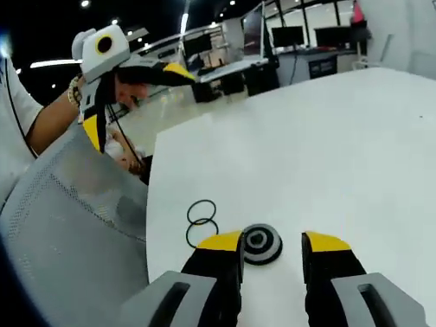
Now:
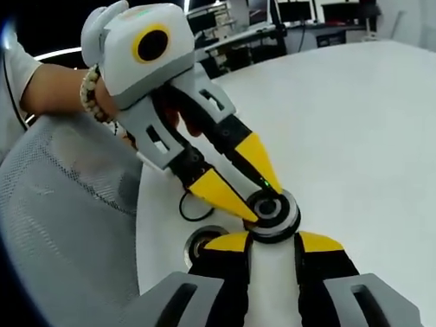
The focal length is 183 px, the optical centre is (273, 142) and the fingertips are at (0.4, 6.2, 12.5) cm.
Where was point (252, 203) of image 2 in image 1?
[245, 235]
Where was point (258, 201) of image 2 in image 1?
[249, 234]
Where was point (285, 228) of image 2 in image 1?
[270, 256]
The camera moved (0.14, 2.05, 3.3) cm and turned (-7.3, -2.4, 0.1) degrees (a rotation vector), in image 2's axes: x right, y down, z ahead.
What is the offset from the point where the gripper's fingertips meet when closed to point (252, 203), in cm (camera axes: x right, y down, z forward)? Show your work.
In image 1: (245, 235)
Lens distortion: too large to triangulate
Depth ≈ 13.1 cm
Right of the camera ≈ -1.6 cm
Down from the camera ≈ 4.6 cm
Offset = (right, down, depth) - fingertips = (-1.6, 4.6, 13.1) - (0.4, 6.2, 12.5) = (-2.0, -1.6, 0.6) cm
Would closing now pinch that exact spot? maybe
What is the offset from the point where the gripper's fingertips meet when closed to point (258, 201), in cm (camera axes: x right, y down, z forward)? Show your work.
In image 1: (249, 234)
Lens distortion: too large to triangulate
Depth ≈ 13.1 cm
Right of the camera ≈ -1.2 cm
Down from the camera ≈ 4.5 cm
Offset = (right, down, depth) - fingertips = (-1.2, 4.5, 13.1) - (0.4, 6.2, 12.5) = (-1.6, -1.7, 0.6) cm
Would closing now pinch that exact spot? maybe
